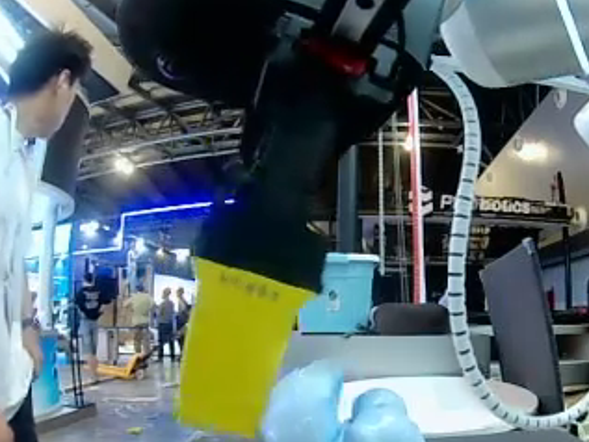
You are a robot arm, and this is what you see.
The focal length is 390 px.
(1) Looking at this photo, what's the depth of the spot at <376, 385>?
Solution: 1145 mm
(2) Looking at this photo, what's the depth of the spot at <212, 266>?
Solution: 82 mm
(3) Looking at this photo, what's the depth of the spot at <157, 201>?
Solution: 7372 mm
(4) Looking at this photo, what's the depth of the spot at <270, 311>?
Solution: 82 mm
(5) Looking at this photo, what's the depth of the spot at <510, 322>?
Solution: 1098 mm
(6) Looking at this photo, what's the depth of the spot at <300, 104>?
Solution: 100 mm
